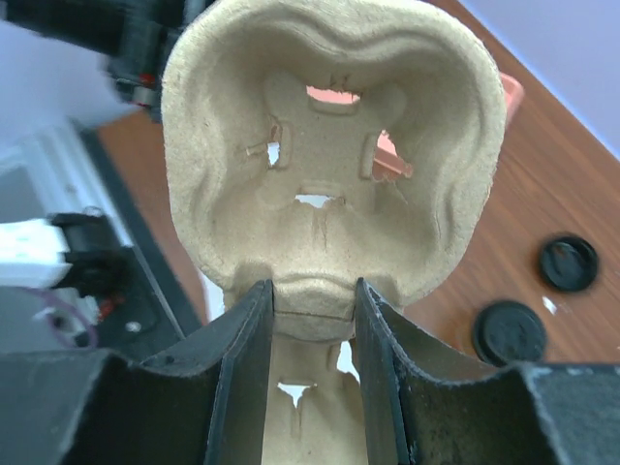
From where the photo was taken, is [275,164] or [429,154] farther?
[275,164]

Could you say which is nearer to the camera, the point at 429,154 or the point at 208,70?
the point at 208,70

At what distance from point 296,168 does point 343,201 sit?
0.024m

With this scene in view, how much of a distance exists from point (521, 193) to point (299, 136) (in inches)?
22.40

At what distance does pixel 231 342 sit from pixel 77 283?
46.1 cm

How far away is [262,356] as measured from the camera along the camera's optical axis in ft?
0.363

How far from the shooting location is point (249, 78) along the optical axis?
129 millimetres

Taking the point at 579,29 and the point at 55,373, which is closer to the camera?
the point at 55,373

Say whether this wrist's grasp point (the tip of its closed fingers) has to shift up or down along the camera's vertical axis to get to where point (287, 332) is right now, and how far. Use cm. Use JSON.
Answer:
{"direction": "down", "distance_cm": 1.9}

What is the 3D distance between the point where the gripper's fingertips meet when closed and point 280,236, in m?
0.023

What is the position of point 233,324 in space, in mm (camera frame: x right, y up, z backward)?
(-21, -22, -97)

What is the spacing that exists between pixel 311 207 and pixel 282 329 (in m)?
0.051

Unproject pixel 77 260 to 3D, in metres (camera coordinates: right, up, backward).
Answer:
(-0.269, -0.024, -0.423)

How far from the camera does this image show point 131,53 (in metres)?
0.220

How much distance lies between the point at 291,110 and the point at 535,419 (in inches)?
5.23

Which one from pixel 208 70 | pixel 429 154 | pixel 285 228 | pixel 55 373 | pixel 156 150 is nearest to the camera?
pixel 55 373

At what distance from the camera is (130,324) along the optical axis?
0.538m

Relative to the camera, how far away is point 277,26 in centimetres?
10.8

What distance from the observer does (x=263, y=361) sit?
0.116 meters

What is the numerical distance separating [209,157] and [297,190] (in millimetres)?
47

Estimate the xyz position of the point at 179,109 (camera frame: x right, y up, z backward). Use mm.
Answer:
(-41, 38, -111)

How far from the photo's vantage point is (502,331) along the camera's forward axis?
0.443 metres

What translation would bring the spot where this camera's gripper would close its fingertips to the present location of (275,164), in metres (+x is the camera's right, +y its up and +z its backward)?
(-0.016, 0.048, -0.007)

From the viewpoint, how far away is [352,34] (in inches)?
4.20

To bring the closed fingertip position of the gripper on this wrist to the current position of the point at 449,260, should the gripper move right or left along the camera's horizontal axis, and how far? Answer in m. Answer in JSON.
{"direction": "right", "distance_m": 0.048}

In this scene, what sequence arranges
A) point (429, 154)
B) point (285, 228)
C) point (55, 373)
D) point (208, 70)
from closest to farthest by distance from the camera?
1. point (55, 373)
2. point (208, 70)
3. point (429, 154)
4. point (285, 228)

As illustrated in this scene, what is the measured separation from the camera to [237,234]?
5.61 inches
